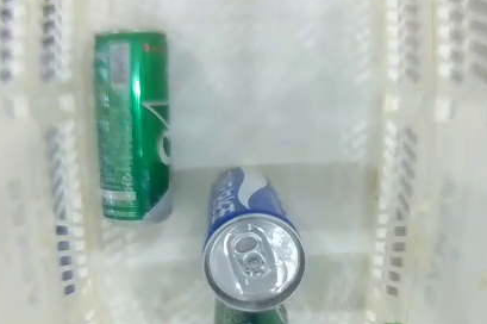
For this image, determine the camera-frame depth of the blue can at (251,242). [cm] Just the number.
20.6
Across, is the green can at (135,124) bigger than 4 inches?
Nope
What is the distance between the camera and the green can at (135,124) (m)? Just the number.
0.267
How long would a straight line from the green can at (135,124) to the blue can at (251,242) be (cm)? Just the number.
11.8
